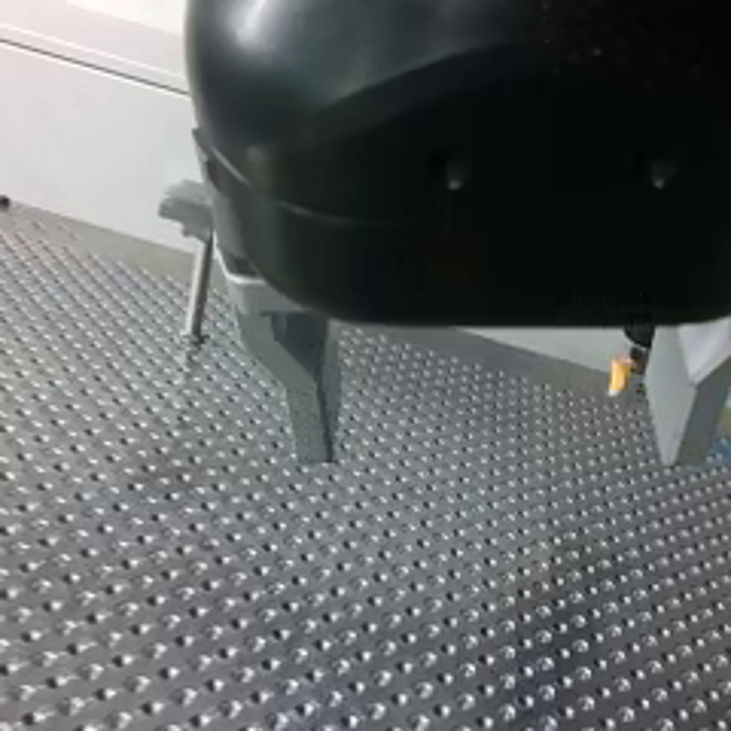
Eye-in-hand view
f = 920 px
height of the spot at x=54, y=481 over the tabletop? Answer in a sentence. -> Its height is 0.0 centimetres.
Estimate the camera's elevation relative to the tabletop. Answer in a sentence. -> The camera is at 30.9 centimetres.
